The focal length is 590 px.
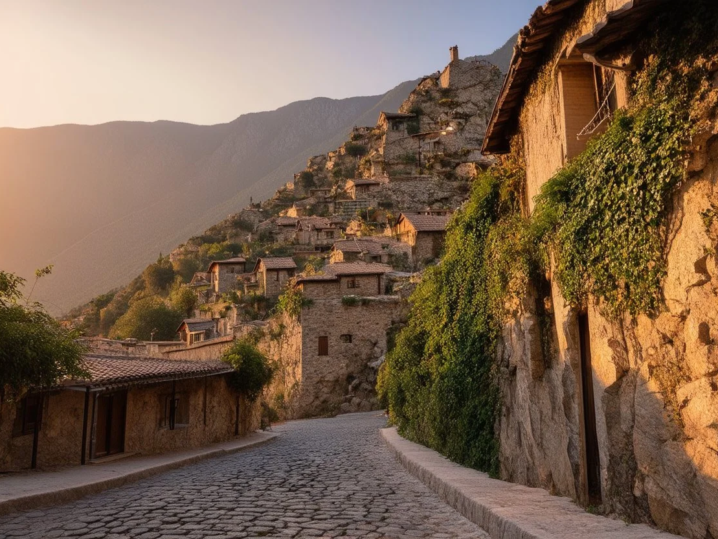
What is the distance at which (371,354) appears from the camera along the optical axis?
38.3 m

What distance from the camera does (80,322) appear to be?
257 ft

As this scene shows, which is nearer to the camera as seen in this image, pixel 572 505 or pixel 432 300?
pixel 572 505

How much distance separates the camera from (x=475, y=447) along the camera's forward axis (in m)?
11.2

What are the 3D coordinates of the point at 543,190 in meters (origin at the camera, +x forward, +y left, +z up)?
(7.58, -2.38, 1.01)

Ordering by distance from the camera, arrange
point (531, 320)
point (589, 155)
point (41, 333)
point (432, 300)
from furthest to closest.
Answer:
point (432, 300) > point (41, 333) > point (531, 320) > point (589, 155)

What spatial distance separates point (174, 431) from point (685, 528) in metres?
16.6

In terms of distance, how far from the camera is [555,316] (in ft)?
26.5

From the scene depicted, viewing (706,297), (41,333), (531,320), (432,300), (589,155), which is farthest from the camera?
(432,300)

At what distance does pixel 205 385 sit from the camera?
21.1 metres

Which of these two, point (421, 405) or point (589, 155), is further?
point (421, 405)

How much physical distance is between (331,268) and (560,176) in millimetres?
35645

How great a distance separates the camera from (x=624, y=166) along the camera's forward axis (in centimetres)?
564

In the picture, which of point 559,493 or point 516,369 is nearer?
point 559,493

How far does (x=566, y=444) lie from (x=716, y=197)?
12.8 ft

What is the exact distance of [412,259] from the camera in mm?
50702

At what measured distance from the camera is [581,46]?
6.11 metres

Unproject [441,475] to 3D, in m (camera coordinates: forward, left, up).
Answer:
(9.73, -1.36, -3.41)

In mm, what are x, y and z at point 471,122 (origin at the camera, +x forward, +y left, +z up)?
(79819, -15187, 19967)

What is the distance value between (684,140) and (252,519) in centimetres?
643

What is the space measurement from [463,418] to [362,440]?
9148 millimetres

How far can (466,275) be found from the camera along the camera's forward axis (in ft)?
40.4

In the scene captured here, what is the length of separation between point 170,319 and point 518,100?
62289 millimetres
